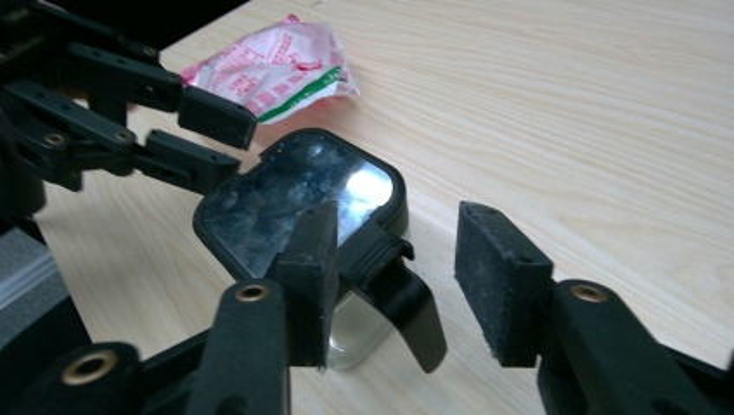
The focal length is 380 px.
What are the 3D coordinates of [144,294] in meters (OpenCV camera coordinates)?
(-0.145, 0.058, 0.245)

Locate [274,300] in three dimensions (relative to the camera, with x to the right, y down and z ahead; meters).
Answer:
(-0.016, 0.016, 0.066)

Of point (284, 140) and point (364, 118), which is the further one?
point (364, 118)

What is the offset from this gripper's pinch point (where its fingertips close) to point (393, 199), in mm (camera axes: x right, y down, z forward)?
(2, -9, 30)

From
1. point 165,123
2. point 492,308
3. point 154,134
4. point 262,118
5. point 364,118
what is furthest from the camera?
point 165,123

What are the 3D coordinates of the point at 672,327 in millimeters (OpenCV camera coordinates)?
(144, 57, 176)

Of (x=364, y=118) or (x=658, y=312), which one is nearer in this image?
(x=658, y=312)

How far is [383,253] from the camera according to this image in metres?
0.122

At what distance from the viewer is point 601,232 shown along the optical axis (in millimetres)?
212

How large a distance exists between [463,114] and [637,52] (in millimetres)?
154

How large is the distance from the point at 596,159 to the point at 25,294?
1473 millimetres

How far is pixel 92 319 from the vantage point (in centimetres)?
24.2

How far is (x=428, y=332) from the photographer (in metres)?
0.122

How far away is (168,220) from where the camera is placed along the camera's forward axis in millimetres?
284

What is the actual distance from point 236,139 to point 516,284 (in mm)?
180

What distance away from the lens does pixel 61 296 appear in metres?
1.075

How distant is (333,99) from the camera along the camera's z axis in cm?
34.0

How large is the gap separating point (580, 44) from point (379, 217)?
299 mm

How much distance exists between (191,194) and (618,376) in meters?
0.303

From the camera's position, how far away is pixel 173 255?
26.2 centimetres

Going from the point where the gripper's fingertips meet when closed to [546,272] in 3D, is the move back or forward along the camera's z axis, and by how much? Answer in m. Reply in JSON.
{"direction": "back", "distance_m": 0.041}

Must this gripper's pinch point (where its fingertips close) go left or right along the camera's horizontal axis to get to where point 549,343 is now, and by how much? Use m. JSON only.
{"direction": "right", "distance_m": 0.026}

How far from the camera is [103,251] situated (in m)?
0.277

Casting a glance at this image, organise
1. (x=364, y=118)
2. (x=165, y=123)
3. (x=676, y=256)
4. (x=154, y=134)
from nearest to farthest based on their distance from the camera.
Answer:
(x=154, y=134)
(x=676, y=256)
(x=364, y=118)
(x=165, y=123)

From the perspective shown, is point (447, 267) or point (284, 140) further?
point (447, 267)

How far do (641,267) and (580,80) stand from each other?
16.8 centimetres

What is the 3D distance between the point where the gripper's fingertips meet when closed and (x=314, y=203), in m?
0.046
